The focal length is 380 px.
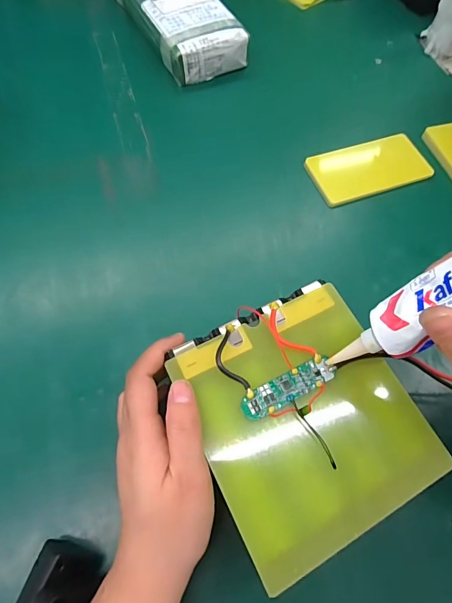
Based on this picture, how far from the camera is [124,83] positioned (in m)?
0.48

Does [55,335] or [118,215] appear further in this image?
[118,215]

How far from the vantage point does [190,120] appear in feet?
1.53

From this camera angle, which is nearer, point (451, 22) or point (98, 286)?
point (98, 286)

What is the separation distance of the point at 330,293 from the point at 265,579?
17.8cm

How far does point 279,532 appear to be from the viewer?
22.2 centimetres

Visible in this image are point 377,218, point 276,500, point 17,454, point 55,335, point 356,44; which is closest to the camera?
point 276,500

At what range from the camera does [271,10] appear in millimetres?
559

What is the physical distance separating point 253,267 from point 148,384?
16.8 cm

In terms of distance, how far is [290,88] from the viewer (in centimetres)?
49.1

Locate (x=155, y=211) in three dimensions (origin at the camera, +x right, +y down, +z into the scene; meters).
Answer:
(-0.074, -0.097, 0.410)

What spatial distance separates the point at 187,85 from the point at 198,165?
0.408 feet

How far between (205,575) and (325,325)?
0.19 meters

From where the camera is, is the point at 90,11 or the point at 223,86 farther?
the point at 90,11

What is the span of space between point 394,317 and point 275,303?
93 millimetres

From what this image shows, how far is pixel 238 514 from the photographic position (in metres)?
0.22

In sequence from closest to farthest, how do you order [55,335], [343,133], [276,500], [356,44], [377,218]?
[276,500] → [55,335] → [377,218] → [343,133] → [356,44]

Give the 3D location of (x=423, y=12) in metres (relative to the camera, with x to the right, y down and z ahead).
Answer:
(0.310, -0.452, 0.565)

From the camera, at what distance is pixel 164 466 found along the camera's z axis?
0.744 feet

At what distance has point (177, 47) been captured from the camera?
1.466ft

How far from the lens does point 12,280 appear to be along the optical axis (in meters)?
0.36

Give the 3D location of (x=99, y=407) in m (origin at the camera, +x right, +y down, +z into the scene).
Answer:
(-0.099, 0.084, 0.314)

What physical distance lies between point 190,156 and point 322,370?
0.31m
